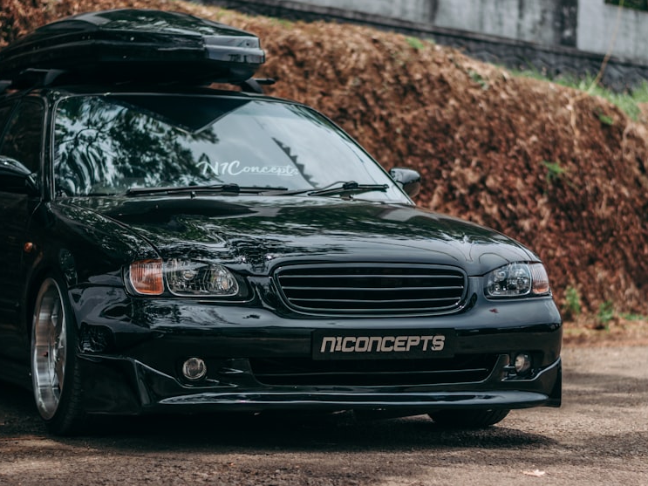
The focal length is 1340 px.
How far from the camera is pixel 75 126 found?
6.94 meters

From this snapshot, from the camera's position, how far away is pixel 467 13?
1849 centimetres

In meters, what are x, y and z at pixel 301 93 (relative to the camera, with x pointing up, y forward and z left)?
(1.45, 13.03, 0.22)

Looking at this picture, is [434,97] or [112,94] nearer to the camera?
[112,94]

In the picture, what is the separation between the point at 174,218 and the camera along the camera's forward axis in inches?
236

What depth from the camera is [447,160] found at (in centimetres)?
1339

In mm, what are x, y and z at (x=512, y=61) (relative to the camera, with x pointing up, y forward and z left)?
(2592, 19129, -2691)

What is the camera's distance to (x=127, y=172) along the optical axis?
6670 mm

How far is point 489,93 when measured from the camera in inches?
556

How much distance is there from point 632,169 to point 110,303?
1048 cm

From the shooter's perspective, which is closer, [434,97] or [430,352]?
[430,352]

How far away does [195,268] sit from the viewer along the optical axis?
5.62 metres

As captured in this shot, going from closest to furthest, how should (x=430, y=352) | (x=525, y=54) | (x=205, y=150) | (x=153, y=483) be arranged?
(x=153, y=483) < (x=430, y=352) < (x=205, y=150) < (x=525, y=54)

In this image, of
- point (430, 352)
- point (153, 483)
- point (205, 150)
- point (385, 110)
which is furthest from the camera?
point (385, 110)

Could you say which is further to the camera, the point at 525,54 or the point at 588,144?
the point at 525,54

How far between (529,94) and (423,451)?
361 inches

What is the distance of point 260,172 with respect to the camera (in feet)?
22.5

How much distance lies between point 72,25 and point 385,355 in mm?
3593

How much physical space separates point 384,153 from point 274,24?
1.79m

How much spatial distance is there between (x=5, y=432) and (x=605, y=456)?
9.23 feet

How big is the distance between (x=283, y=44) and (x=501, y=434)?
7.47 m

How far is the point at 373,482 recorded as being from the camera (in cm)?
494

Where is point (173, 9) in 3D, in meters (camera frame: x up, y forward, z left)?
(2.29, 13.19, 1.48)
